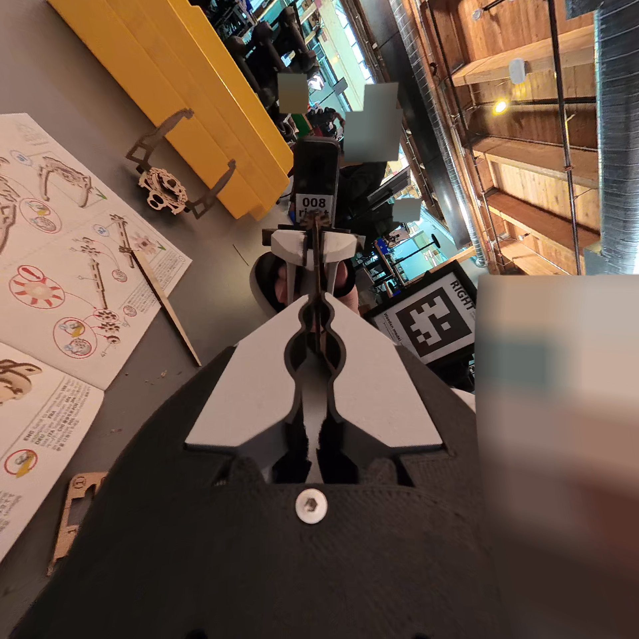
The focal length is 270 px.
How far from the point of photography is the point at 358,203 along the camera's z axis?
82.02 inches

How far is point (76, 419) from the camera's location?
123mm

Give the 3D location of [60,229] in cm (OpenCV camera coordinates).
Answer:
(-16.6, -5.7, 17.1)

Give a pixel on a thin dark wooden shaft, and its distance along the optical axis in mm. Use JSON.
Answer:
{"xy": [316, 276], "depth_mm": 151}

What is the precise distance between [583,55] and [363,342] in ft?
13.249

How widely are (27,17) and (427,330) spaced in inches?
33.15

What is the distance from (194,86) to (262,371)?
37.7 centimetres

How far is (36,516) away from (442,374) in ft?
3.614

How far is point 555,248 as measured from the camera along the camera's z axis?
4269mm

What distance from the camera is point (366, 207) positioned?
1.879 meters

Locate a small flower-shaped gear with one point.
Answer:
(314, 218)

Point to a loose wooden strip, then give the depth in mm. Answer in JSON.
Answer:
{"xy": [166, 304], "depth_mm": 212}

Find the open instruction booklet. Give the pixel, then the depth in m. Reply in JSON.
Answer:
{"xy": [69, 276], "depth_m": 0.162}

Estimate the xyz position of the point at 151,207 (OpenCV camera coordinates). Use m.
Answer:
(-0.152, -0.102, 0.243)

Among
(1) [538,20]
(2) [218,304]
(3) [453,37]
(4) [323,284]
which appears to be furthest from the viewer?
(3) [453,37]

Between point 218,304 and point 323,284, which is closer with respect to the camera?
point 323,284

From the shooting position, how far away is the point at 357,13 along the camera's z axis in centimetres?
464.3

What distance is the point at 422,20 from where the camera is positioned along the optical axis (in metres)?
4.224

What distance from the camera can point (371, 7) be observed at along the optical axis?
432.9cm

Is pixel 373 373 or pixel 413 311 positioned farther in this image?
pixel 413 311

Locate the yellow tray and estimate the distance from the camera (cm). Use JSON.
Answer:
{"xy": [193, 86], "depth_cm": 30.4}

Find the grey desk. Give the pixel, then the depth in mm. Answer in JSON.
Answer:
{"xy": [86, 86], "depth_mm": 260}

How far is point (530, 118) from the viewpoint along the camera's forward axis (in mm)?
3984
